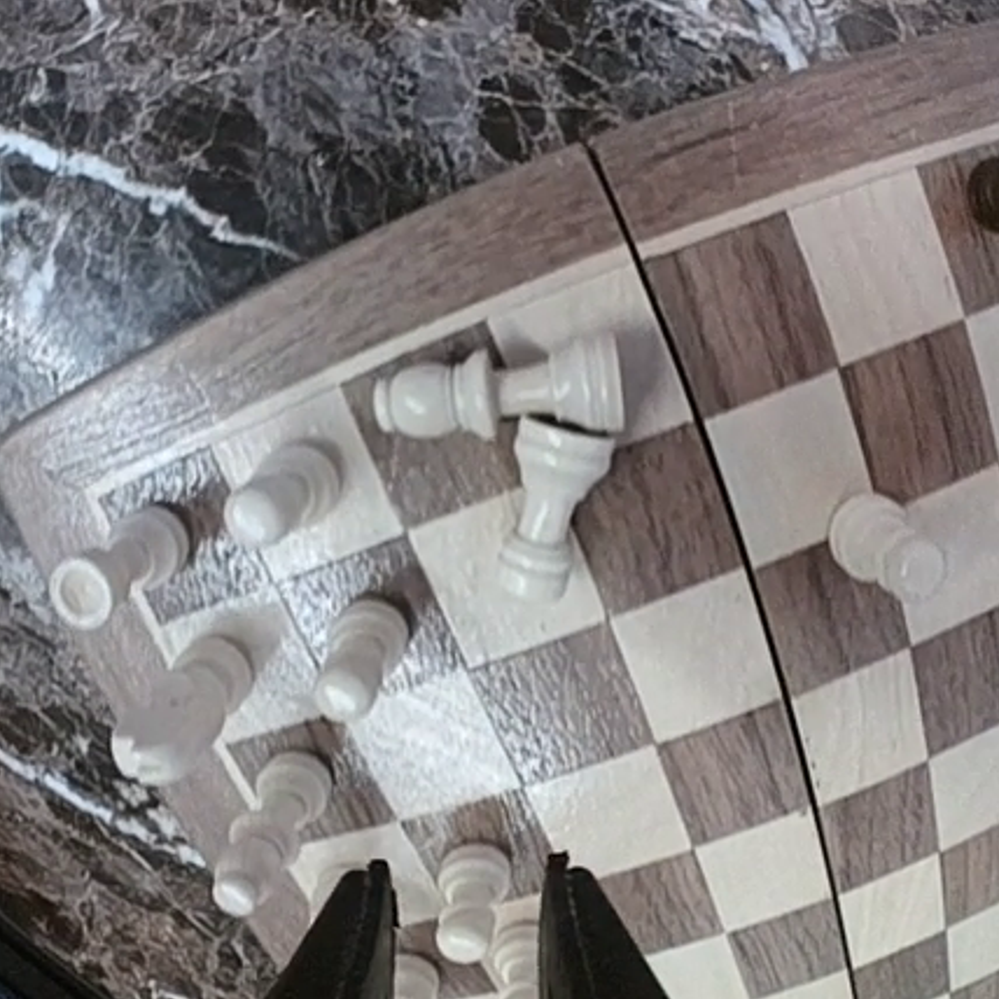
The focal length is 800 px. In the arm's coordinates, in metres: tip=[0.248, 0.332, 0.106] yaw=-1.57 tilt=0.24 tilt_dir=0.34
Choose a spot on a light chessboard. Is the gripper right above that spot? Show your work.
Light chessboard: pixel (841, 885)
Where the gripper would land: (494, 683)
Offset right in the image ≈ 0.085 m
Offset up in the image ≈ -0.057 m
Image right, in the arm's axes = (cos(yaw), sin(yaw)) = (cos(-1.57), sin(-1.57)) = (0.001, -1.000)
Image up, in the arm's axes = (-sin(yaw), cos(yaw)) = (1.000, 0.001)
Move = offset right · image right + offset up · image up = 0.085 · (0.001, -1.000) + (-0.057) · (1.000, 0.001) = (-0.057, -0.085) m
Goal = tip + move = (0.248, 0.332) + (-0.057, -0.085) = (0.191, 0.247) m
Length of the move = √((-0.057)² + (-0.085)²) = 0.102 m
Lined up (within 0.02 m)? 0.102 ≥ 0.02, so no
